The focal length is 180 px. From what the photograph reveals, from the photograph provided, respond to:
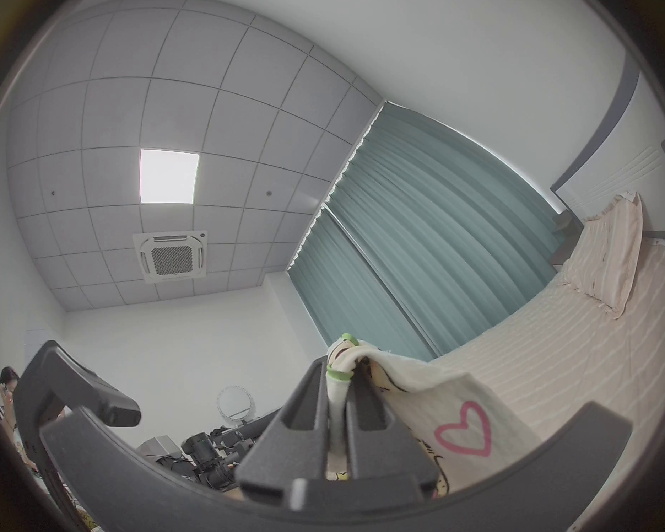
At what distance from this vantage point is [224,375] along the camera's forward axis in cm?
214.0

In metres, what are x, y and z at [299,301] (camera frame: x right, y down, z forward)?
(-0.604, 0.653, 3.285)

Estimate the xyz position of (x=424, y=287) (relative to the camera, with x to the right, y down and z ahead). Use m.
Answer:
(0.948, 0.221, 1.774)

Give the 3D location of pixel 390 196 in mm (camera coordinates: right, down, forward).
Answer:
(658, -780, 1946)

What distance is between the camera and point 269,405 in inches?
85.02

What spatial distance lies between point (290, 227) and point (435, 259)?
2083 mm

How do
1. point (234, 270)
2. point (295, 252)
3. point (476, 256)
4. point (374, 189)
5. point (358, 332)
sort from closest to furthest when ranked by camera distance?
point (476, 256) → point (374, 189) → point (358, 332) → point (234, 270) → point (295, 252)

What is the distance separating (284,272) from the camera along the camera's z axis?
140.96 inches

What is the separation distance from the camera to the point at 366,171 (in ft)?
7.006

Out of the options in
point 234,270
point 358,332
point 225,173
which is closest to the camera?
point 225,173

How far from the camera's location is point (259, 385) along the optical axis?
2.296m

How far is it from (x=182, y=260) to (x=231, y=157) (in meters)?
1.492

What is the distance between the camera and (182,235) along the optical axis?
1784 millimetres

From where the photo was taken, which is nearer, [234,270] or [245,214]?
[245,214]

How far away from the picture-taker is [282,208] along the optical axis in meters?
2.414

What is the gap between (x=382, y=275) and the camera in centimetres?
211.6

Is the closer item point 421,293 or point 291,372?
point 421,293

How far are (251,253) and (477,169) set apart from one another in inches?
120.56

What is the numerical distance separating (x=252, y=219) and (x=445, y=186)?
7.504ft

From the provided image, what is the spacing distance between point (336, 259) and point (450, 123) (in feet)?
6.979

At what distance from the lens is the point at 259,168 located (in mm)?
1781

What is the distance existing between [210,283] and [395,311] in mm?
2826

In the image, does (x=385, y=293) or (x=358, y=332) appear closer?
(x=385, y=293)
